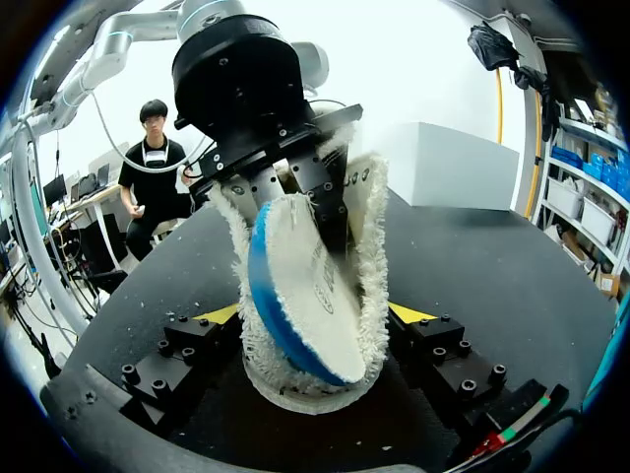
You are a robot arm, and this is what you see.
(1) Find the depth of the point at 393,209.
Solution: 30.7 cm
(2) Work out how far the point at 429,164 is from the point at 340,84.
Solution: 136.4 cm
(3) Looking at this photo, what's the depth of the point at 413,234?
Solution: 23.6 cm
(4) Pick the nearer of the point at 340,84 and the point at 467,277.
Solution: The point at 467,277
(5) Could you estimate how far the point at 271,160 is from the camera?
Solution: 12.7 cm
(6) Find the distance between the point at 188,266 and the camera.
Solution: 18.0 cm
